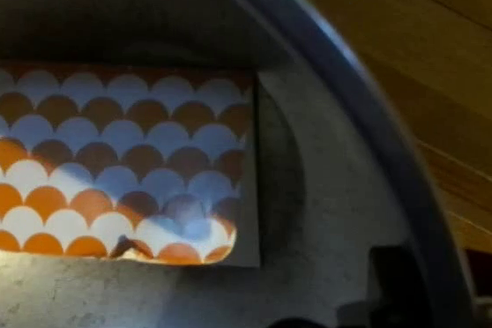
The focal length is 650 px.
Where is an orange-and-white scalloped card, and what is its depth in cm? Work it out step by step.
Pixel: (85, 153)
Edge pixels: (83, 255), (94, 65)
Span in pixels = √((94 - 83)² + (255 - 65)²) = 190 px
Physical span ≈ 4.9 cm
Distance from the camera = focal length × physical span / span in pixels = 650 × 4.9 / 190 = 16.8 cm
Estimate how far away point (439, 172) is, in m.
0.282
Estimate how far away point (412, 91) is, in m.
0.301
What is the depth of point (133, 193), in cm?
16.8
